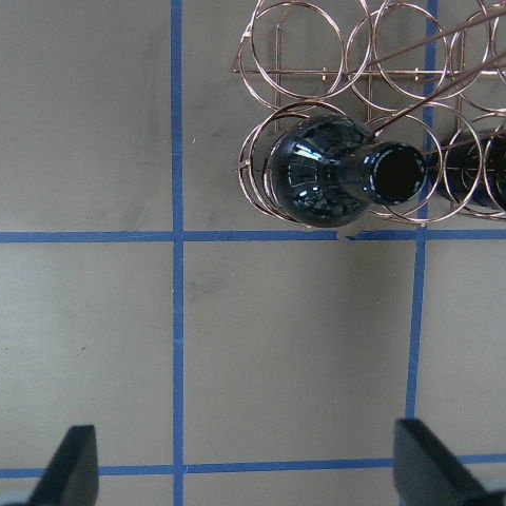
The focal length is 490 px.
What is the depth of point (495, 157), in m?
0.351
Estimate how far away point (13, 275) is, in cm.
46.3
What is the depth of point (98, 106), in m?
0.446
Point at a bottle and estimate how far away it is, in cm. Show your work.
Position in the image: (328, 169)
Endpoints: (325, 115), (362, 213)
Span in pixels = √((362 - 325)² + (213 - 115)²) = 105 px
Actual span ≈ 6.5 cm
Distance from the camera = focal length · actual span / span in pixels = 490 · 6.5 / 105 = 30.3 cm
